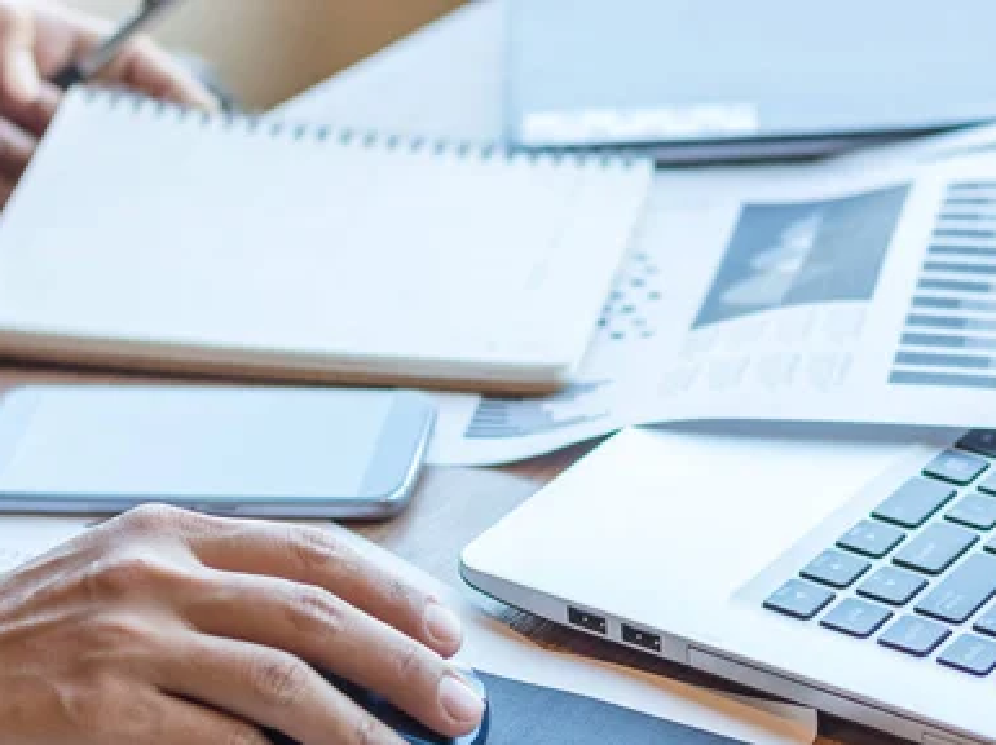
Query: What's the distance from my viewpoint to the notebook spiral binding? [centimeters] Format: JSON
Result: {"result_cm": 104.0}
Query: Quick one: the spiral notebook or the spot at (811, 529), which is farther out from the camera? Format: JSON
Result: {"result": "spiral notebook"}
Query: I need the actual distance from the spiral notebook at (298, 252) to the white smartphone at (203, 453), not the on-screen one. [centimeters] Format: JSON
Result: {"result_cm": 10.5}
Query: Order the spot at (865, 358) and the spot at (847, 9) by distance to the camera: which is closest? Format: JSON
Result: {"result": "spot at (865, 358)"}
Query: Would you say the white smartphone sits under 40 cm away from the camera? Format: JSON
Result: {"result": false}
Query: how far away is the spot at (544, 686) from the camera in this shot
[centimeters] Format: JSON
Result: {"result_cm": 80.4}
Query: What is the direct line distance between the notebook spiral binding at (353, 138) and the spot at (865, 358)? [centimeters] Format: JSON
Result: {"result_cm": 23.4}
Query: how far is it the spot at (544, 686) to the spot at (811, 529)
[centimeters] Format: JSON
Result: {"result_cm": 8.7}
